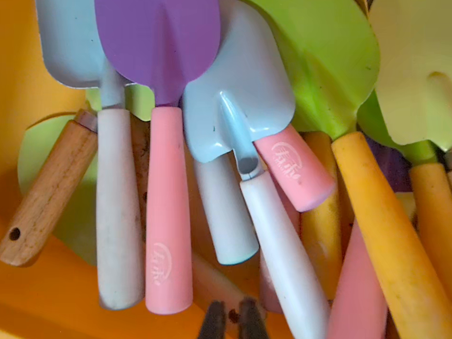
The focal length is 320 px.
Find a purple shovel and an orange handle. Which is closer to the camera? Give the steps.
Purple shovel: at (158, 14), depth: about 16.1 cm
Orange handle: at (428, 324), depth: about 12.9 cm
Comparison: 12.9 < 16.1
Closer: orange handle
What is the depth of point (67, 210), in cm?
20.9
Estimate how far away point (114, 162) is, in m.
0.177
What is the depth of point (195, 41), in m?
0.161
